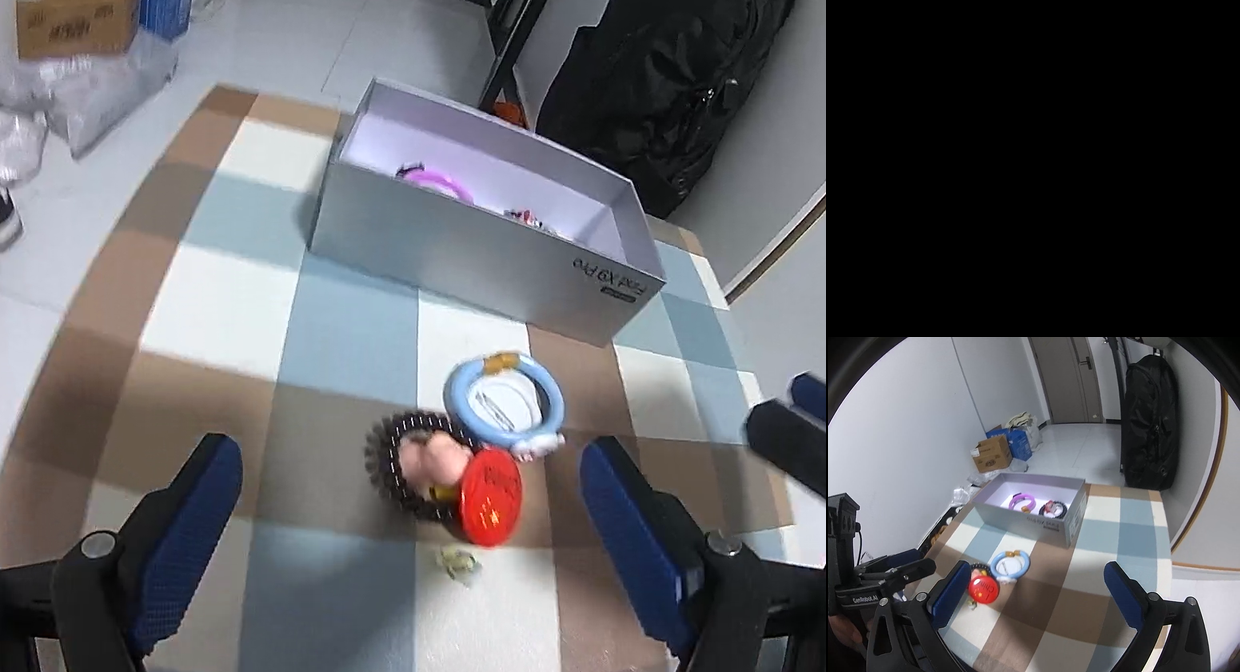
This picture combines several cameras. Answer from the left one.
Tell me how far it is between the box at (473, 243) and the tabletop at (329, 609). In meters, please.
That's roughly 0.173 meters.
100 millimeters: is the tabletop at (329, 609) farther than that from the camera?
Yes.
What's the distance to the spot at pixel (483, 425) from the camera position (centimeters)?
Roughly 21.2 centimeters.
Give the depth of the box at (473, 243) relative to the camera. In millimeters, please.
233 millimeters from the camera.
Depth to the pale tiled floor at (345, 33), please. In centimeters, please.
137.2 centimeters from the camera.
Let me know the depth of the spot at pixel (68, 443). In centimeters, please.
I'd say 15.5 centimeters.
